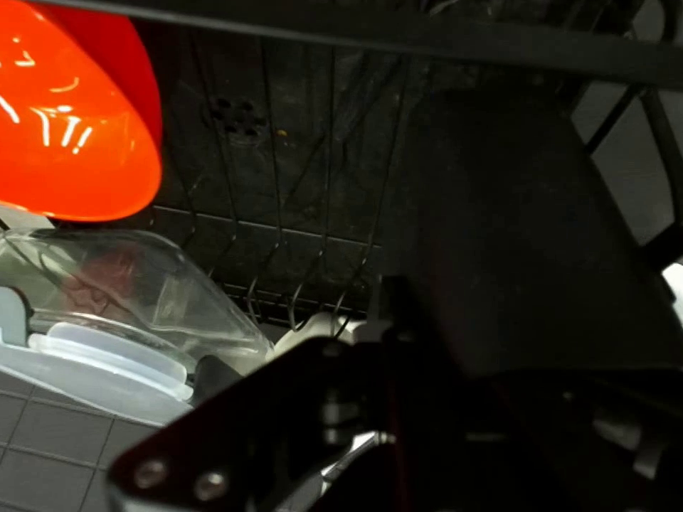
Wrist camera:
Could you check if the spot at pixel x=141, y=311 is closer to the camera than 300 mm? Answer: yes
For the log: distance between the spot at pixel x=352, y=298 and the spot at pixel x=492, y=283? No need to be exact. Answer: 260 mm
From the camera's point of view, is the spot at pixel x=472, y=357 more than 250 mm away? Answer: no
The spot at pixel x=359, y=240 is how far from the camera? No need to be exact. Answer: 325 mm
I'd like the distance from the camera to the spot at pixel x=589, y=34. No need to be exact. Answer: 87 mm
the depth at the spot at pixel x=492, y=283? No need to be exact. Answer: 121 mm
